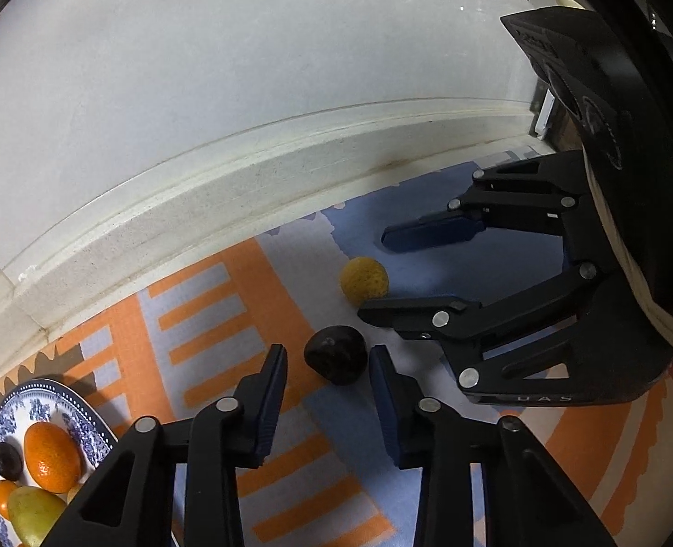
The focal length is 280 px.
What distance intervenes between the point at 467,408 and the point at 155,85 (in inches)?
9.53

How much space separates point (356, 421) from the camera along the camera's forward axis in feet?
0.380

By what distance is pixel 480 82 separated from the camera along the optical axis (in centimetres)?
25.7

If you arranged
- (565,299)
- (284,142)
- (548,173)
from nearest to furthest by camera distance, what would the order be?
(565,299)
(548,173)
(284,142)

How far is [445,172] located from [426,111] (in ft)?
0.222

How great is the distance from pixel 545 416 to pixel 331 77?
0.857 feet

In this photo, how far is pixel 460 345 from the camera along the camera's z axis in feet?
0.313

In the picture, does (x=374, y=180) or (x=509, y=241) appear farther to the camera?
(x=374, y=180)

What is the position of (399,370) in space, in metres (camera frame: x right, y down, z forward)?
(0.031, 0.048, 0.132)

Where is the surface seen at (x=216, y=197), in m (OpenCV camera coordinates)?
(-0.080, -0.051, 0.173)

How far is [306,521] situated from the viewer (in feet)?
0.279

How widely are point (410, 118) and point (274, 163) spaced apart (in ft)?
0.459

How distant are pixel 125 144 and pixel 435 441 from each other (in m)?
0.202

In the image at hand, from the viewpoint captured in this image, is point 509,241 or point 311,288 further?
point 509,241

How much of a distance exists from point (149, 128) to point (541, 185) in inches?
8.58

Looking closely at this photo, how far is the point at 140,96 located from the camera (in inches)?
4.18

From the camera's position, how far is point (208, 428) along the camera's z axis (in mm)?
61

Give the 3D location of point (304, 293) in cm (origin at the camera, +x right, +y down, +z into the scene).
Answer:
(-1.8, 1.1, 15.9)

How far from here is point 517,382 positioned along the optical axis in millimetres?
71

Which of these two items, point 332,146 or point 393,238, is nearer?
point 393,238

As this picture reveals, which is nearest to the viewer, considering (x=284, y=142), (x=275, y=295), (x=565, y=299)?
(x=565, y=299)

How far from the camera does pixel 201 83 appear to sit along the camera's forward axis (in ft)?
0.411

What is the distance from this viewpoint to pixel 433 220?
14.1 cm
